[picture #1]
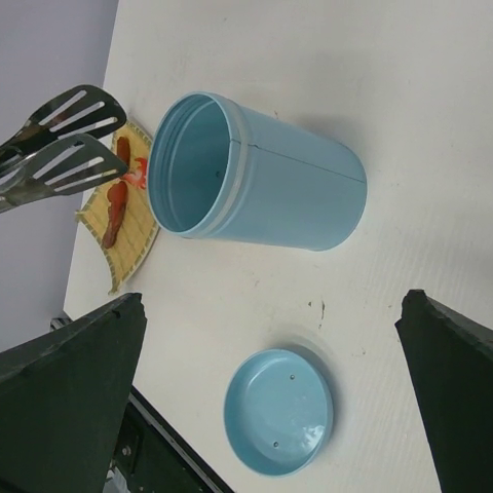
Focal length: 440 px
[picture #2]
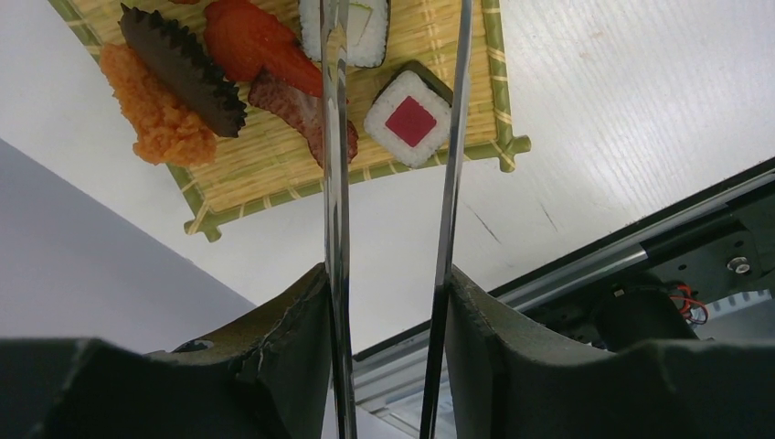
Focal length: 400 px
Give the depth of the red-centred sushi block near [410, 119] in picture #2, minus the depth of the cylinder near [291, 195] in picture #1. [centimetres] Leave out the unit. -11.7
